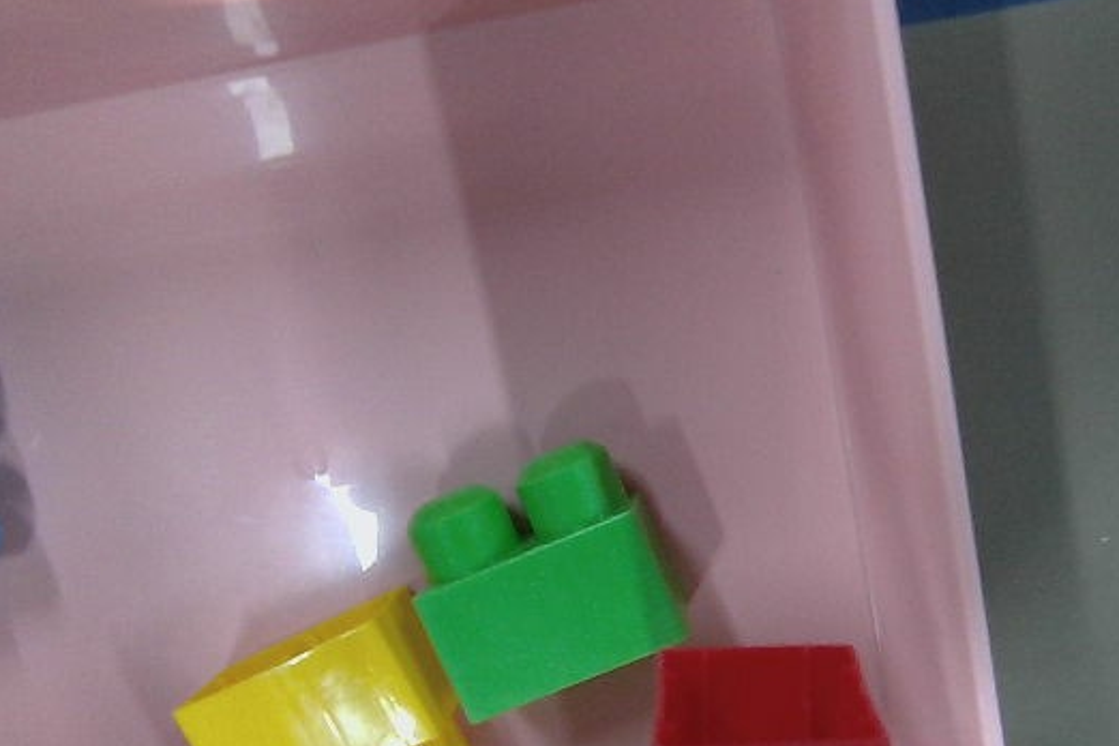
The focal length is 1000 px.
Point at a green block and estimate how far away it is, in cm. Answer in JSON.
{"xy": [532, 614], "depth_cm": 26.1}
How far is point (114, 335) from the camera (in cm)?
28.5
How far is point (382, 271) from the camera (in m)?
0.280
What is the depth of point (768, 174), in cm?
27.4
